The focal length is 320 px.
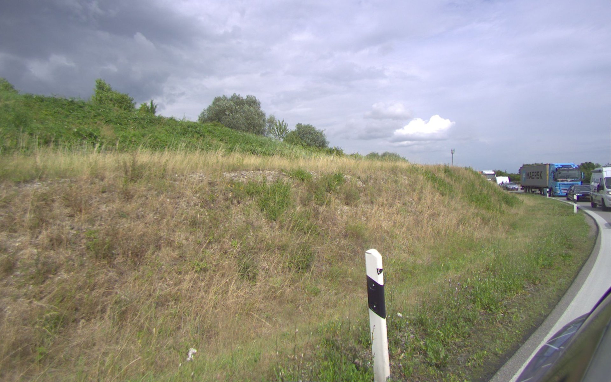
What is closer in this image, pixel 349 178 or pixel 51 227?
pixel 51 227

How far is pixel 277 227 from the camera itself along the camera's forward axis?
6662 mm

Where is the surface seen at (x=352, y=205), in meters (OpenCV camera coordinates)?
(1.48, 0.52, 9.14)

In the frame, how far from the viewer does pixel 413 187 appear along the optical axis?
1343 cm

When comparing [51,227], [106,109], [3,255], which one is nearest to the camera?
[3,255]

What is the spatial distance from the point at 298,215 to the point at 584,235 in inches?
362

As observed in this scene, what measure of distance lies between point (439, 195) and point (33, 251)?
544 inches

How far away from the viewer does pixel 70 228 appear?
4927 millimetres

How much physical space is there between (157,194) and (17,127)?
8.93 m

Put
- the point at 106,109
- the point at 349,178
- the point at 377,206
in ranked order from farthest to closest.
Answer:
the point at 106,109
the point at 349,178
the point at 377,206

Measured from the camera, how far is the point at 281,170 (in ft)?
31.0

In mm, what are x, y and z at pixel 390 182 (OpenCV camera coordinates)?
(3486, -196, 12367)

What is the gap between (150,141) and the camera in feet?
43.0

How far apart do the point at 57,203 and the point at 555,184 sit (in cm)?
4679

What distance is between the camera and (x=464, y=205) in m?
14.5

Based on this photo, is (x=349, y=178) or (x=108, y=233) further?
(x=349, y=178)

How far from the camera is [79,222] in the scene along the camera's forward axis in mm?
5033

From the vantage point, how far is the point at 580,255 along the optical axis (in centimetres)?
700

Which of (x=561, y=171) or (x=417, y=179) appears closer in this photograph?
(x=417, y=179)

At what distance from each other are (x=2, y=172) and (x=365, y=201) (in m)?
8.50

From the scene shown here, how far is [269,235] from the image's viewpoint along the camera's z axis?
6.48 m

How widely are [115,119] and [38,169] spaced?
14.3 meters

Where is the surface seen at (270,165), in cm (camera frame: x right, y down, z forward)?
(-96, -67, 987)
